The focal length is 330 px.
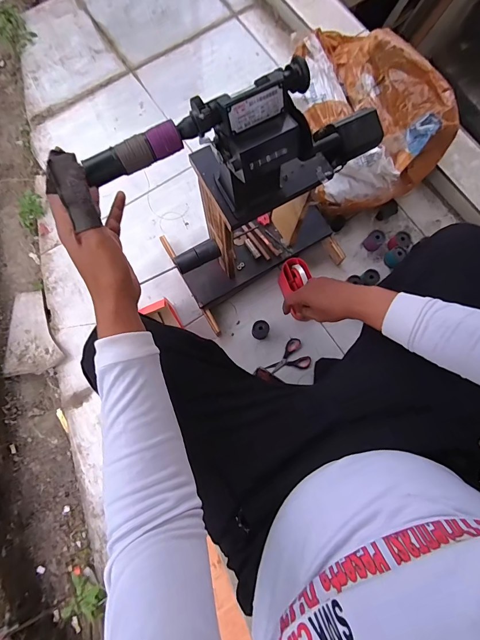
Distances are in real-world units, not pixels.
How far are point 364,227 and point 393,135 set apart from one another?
230 millimetres

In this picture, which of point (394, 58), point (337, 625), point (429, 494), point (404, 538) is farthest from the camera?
point (394, 58)

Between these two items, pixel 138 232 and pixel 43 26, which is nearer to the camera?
pixel 138 232

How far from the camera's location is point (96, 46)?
106.3 centimetres

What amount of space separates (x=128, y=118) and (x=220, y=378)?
917 millimetres

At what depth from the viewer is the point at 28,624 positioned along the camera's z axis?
28.07 inches

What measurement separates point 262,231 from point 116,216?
0.48m

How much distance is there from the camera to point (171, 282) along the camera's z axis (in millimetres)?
917

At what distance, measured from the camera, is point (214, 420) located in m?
0.52

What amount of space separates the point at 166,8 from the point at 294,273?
105.7 cm

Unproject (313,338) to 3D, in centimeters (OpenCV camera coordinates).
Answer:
(19.7, 5.0, 87.3)

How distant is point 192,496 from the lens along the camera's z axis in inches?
14.62

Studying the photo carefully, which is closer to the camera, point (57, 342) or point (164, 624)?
point (164, 624)

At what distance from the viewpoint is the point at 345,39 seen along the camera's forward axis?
941 mm

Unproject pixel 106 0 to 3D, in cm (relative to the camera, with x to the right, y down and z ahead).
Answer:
(-44.9, -107.4, 110.1)

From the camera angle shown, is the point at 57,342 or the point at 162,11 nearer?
the point at 57,342

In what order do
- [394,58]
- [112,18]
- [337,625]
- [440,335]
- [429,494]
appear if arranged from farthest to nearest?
[112,18] > [394,58] > [440,335] > [429,494] > [337,625]

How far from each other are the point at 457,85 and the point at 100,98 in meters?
1.86

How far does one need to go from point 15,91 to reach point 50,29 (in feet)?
0.77

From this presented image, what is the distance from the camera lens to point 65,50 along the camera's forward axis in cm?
106.2

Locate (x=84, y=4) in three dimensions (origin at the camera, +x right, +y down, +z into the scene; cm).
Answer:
(-52.5, -106.6, 110.7)

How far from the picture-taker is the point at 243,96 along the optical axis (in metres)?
0.36

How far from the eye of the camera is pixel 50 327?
2.870 ft
